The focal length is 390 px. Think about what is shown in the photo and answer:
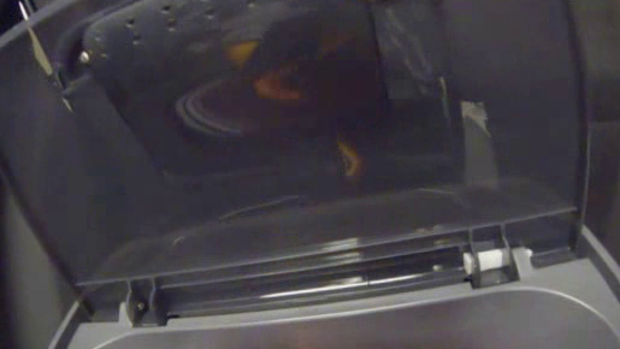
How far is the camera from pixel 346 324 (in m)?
0.185

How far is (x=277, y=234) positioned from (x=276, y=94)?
85 millimetres

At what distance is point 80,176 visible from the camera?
0.642 ft

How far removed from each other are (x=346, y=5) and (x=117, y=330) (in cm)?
24.7

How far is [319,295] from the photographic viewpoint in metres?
0.203

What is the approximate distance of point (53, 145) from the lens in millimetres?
186

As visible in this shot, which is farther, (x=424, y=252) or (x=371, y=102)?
(x=424, y=252)

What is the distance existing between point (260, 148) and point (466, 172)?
0.100 meters

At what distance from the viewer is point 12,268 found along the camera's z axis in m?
0.301

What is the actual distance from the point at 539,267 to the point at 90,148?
24.5 cm

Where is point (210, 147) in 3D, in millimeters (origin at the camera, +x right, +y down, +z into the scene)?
(-48, -16, 187)

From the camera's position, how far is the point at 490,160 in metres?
0.178

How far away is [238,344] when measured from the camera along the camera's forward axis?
193 millimetres

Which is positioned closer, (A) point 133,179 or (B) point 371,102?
(B) point 371,102

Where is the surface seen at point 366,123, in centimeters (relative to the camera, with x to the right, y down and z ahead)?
(2.6, -2.7, 17.8)

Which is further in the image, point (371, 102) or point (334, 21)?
point (371, 102)

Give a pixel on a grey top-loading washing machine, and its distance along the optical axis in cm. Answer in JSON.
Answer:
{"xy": [544, 332], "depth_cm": 15.9}

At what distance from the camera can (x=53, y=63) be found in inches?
6.44
